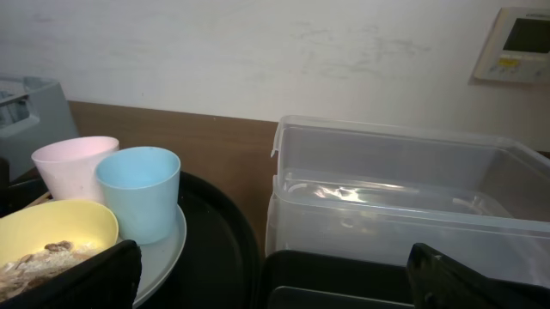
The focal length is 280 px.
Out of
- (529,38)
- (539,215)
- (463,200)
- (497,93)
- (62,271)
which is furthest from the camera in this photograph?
(497,93)

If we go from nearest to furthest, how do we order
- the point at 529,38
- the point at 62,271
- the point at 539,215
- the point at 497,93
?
1. the point at 62,271
2. the point at 539,215
3. the point at 529,38
4. the point at 497,93

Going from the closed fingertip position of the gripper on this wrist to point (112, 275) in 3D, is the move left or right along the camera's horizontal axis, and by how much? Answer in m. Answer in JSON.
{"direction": "left", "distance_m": 0.046}

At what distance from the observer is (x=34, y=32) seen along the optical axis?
0.58 meters

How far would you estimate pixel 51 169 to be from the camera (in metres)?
0.26

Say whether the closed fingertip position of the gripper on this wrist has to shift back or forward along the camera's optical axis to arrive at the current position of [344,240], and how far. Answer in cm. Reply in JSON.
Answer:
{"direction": "forward", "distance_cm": 15.1}

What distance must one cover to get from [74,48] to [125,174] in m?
0.48

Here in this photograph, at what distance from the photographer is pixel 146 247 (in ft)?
0.94

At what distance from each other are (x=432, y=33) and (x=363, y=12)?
134 mm

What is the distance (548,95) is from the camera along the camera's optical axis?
0.54 m

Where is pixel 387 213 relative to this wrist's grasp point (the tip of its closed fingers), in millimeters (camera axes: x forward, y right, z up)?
(128, 92, -13)

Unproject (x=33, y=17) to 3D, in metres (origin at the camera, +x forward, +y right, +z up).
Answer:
(0.569, -0.493, 0.281)

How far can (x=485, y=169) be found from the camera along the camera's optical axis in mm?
397

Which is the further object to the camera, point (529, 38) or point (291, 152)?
point (529, 38)

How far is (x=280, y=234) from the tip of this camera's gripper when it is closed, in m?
0.16

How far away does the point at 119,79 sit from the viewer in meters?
0.61

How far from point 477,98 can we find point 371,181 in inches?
12.94

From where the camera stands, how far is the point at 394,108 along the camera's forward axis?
1.925ft

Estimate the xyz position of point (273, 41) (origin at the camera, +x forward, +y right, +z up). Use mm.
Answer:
(549, 2, 222)

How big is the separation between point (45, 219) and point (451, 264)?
12.70 inches

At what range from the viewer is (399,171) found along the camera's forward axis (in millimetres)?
413

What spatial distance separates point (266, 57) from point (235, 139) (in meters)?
0.18

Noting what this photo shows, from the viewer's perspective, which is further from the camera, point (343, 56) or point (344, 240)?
point (343, 56)

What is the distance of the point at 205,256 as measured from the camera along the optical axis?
0.29 metres

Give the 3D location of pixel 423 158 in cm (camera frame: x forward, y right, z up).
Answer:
(39.8, 21.6, -0.7)

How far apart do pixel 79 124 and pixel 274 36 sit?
16.72 inches
